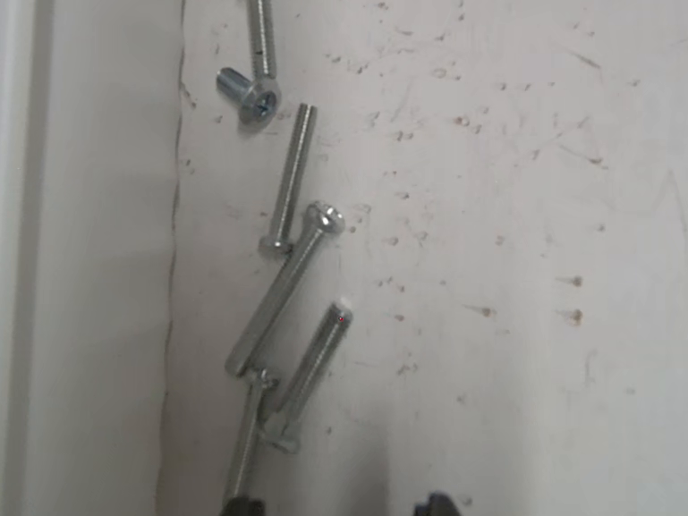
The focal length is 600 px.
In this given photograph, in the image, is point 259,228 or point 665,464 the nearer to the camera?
point 665,464

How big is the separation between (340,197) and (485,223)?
33 millimetres

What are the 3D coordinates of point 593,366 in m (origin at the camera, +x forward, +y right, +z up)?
(0.125, 0.050, -0.020)

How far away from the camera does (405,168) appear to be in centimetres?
13.4

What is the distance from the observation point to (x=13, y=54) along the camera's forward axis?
7.6 cm

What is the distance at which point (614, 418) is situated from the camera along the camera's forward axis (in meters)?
0.125

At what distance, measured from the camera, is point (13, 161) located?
7.6 centimetres

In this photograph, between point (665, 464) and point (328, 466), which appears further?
point (328, 466)

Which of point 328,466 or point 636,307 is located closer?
point 636,307

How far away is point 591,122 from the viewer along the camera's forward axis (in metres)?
0.122

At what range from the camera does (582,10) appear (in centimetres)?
12.1

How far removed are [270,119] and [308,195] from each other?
0.020 meters

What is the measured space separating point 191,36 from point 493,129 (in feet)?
0.261

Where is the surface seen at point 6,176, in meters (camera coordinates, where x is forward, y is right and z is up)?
(0.075, -0.043, 0.010)

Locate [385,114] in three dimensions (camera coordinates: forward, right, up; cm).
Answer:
(13.5, 0.9, 3.1)

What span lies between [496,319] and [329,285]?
0.124ft

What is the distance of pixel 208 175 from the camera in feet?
0.489

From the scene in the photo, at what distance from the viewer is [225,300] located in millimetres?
149

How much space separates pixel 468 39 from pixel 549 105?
0.022 metres

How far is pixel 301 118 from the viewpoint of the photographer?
0.139 meters
